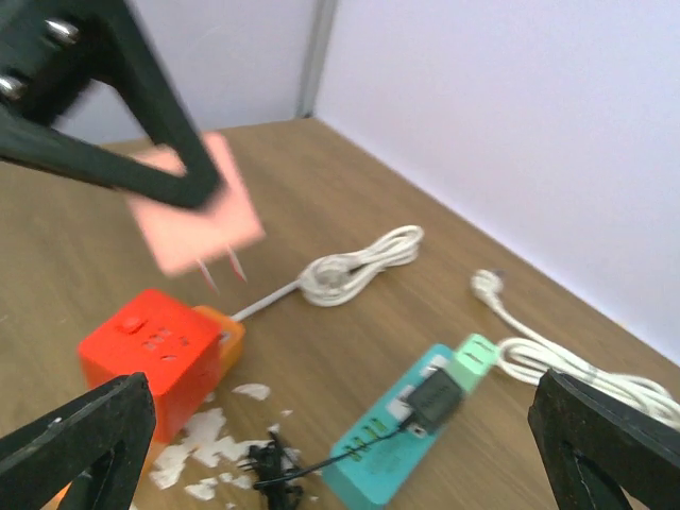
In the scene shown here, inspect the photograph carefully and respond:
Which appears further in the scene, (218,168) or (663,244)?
(663,244)

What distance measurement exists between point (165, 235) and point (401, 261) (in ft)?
1.25

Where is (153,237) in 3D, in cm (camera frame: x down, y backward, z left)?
(-0.7, -14.7, 6.7)

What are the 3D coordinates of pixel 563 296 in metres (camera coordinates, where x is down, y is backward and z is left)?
(0.054, -0.549, -0.295)

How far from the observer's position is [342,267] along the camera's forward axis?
1.391 ft

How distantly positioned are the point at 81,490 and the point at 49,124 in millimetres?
135

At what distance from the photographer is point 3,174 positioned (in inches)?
17.92

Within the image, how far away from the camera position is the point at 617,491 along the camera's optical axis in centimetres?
7.9

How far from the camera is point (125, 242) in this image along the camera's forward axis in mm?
423

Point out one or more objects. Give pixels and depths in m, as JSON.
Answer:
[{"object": "teal power strip", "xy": [372, 456], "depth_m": 0.286}, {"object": "red socket cube", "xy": [150, 356], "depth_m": 0.234}, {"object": "plug", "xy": [435, 396], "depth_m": 0.275}, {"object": "pink adapter", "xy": [197, 218], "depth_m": 0.152}]

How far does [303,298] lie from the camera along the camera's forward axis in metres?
0.43

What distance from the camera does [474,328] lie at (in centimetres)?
45.7

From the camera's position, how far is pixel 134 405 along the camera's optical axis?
88 millimetres

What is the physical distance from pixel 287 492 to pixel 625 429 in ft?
0.81

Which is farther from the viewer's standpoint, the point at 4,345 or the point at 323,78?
the point at 323,78

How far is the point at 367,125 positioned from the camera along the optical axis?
0.74 meters

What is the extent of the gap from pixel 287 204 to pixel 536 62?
361 millimetres

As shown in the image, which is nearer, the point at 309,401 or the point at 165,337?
the point at 165,337
